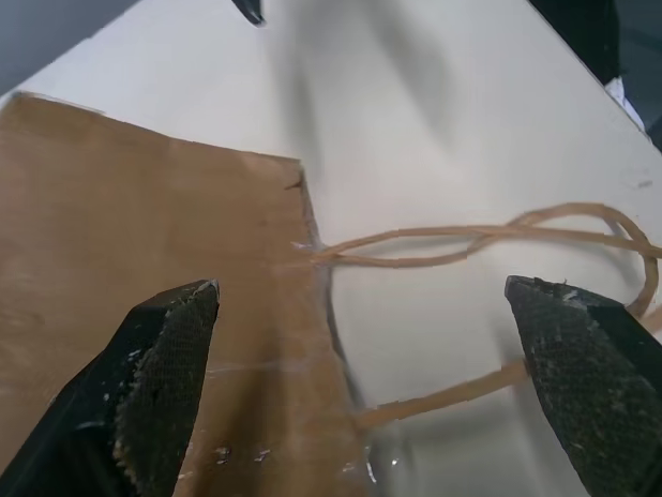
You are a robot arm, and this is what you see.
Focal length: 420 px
* **distance the surface at (435,74) to the surface at (184,307):** 0.187 meters
* **the surface at (109,346) depth value:** 0.068 meters
* **straight-line distance the surface at (273,409) to the surface at (422,270):** 0.077 meters
* **range to the surface at (184,307):** 0.082 meters
* **the surface at (435,74) depth from viewpoint:** 0.218 meters
